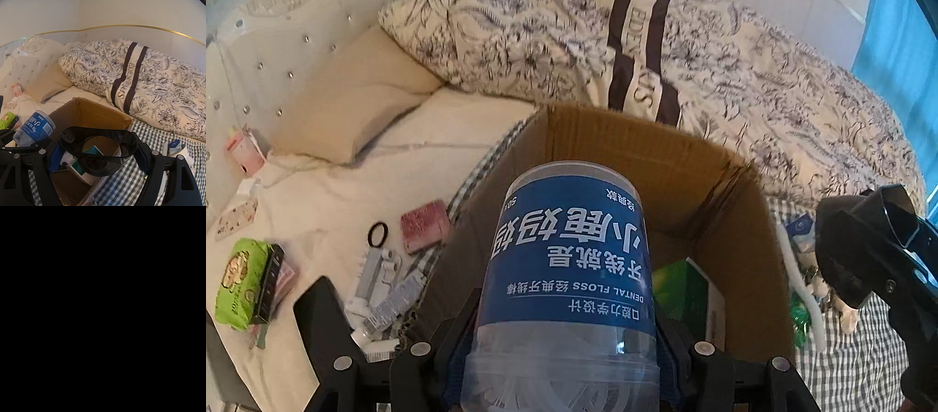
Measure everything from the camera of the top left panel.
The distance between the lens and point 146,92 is 506 millimeters.
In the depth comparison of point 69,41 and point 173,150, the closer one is point 173,150.
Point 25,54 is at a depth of 675 millimeters.
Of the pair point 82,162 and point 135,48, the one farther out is point 135,48.
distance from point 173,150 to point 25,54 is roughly 1329 millimeters
